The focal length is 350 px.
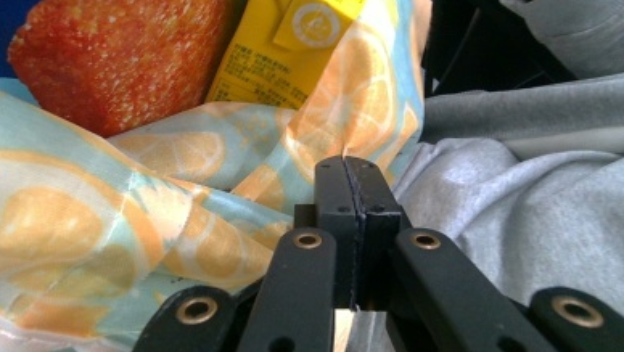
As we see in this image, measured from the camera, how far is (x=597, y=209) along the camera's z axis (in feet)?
0.64

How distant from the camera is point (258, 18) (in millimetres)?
107

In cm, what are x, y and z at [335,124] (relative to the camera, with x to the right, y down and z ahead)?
(0.7, -1.5, 10.4)

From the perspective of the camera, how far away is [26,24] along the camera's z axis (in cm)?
6.4

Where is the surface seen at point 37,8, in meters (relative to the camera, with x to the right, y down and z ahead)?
(-0.050, -0.030, 0.063)

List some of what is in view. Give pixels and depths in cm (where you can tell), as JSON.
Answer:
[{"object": "yellow carton", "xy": [280, 45], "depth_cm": 11.3}, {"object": "orange-red grainy pack", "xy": [121, 52], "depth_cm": 8.4}, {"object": "fabric", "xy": [209, 150]}]

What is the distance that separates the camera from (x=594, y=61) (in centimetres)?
32.6

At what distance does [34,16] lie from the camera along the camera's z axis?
6.4 cm

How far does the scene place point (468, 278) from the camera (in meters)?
0.06

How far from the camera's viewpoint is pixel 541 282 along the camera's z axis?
0.588ft

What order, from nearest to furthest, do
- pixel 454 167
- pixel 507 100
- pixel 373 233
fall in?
pixel 373 233 < pixel 454 167 < pixel 507 100

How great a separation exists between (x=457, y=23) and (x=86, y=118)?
0.44 meters

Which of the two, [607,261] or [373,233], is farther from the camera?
[607,261]

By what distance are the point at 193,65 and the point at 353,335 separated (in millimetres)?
180

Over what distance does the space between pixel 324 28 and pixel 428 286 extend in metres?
0.08

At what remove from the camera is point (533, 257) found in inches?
7.51

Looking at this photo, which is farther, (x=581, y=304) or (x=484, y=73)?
(x=484, y=73)
